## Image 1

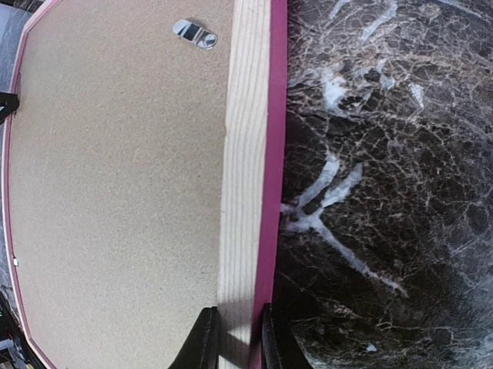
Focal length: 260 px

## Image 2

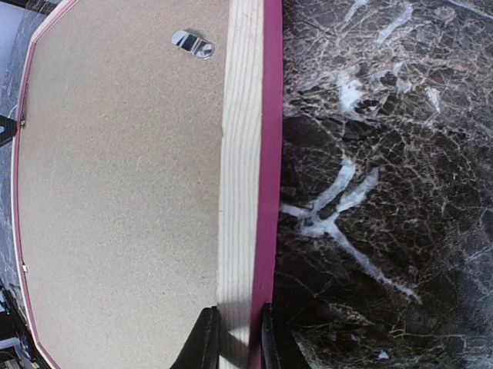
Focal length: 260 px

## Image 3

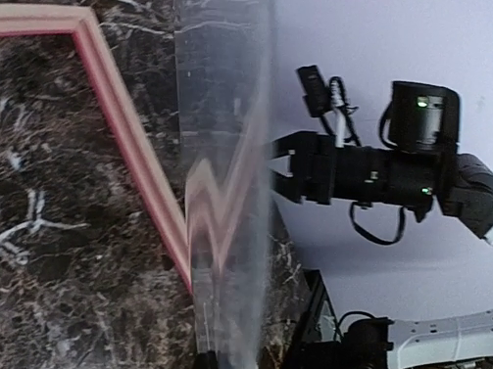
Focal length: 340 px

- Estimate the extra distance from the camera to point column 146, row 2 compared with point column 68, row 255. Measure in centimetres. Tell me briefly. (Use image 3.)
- Something like 18 cm.
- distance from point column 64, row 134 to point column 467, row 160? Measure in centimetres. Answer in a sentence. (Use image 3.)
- It comes to 39 cm.
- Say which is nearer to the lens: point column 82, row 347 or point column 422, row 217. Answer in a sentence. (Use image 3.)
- Point column 82, row 347 sits closer.
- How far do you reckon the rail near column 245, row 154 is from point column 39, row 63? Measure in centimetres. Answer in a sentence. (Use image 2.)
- I'd say 31 cm.
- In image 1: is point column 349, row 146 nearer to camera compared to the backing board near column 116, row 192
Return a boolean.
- true
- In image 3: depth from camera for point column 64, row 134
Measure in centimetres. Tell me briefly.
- Maybe 24 cm.
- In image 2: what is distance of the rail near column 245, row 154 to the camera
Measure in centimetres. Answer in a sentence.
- That's 8 cm.
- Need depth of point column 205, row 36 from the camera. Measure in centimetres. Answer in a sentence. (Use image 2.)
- It's roughly 11 cm from the lens.
